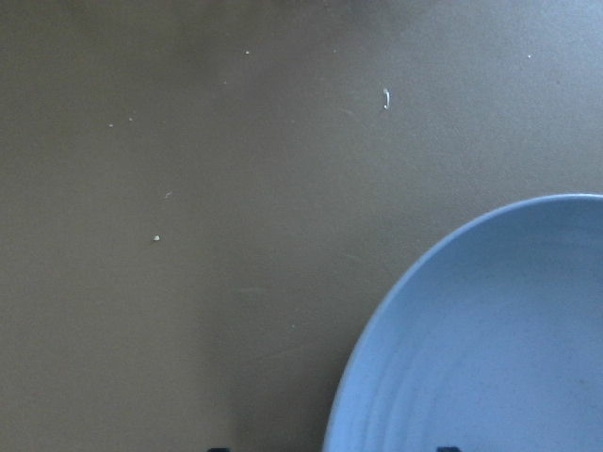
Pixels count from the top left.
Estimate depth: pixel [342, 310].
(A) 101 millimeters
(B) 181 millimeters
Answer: B
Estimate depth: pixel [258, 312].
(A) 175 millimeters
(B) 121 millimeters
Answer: A
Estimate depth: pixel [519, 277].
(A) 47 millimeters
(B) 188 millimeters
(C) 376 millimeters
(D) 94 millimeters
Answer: B
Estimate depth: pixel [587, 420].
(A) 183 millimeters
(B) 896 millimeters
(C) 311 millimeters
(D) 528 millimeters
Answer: A
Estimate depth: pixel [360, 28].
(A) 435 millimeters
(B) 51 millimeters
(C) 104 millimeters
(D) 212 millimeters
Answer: D
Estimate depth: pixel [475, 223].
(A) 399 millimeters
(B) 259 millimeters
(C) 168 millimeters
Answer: C
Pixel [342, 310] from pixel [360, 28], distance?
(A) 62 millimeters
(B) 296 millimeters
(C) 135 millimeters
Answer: C
